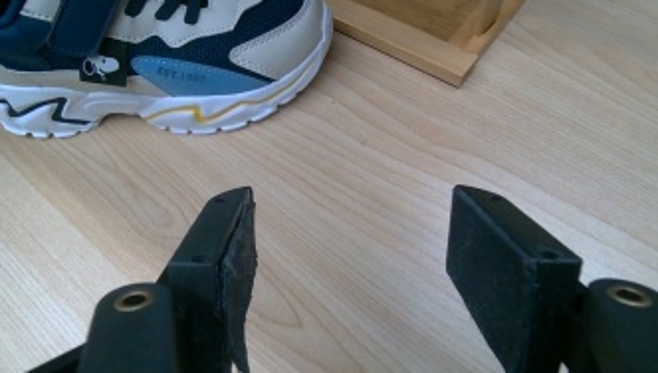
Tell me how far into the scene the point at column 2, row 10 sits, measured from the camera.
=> In this image, the depth of the point at column 2, row 10 is roughly 20.4 centimetres.
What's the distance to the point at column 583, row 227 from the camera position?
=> The point at column 583, row 227 appears at a camera distance of 21.4 centimetres.
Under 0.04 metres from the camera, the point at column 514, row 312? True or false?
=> false
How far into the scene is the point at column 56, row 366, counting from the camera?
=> The point at column 56, row 366 appears at a camera distance of 6.1 centimetres.
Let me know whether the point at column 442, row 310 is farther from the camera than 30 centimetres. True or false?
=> false
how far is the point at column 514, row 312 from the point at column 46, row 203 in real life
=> The direct distance between the point at column 46, row 203 and the point at column 514, row 312 works out to 25.6 centimetres.
